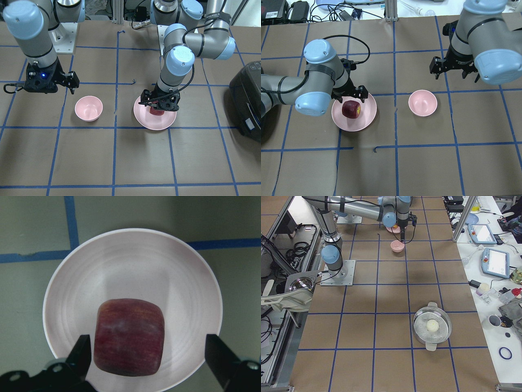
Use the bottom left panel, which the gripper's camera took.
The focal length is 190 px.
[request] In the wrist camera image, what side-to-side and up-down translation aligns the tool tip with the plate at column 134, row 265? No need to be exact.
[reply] 1 cm to the left; 6 cm up
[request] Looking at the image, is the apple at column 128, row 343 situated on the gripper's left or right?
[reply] left
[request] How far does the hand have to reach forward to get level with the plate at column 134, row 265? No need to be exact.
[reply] 7 cm
